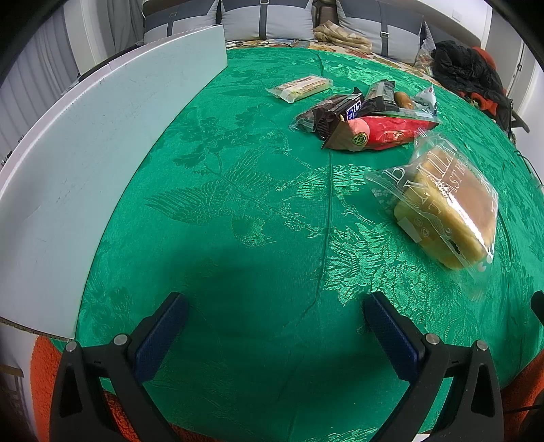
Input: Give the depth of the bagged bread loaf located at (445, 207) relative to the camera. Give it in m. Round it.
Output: 0.09m from the camera.
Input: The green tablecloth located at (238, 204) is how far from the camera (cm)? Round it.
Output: Its depth is about 14cm.
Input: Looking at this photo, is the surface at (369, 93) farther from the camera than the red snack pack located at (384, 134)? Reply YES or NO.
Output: YES
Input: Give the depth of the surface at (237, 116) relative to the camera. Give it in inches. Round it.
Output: It's about 8in away.
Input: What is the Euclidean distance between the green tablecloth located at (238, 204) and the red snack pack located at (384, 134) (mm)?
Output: Just about 137mm.
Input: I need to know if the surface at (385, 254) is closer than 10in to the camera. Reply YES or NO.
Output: YES
